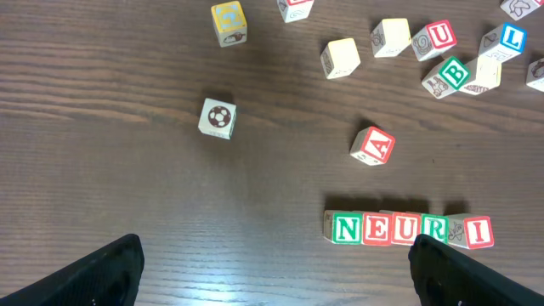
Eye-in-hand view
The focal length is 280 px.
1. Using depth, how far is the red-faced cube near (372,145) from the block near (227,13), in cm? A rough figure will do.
Roughly 20 cm in a straight line.
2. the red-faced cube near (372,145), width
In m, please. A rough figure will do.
About 0.04 m.
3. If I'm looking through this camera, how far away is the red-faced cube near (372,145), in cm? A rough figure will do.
I'd estimate 28 cm.
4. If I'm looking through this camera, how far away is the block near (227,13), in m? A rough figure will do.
0.28 m.
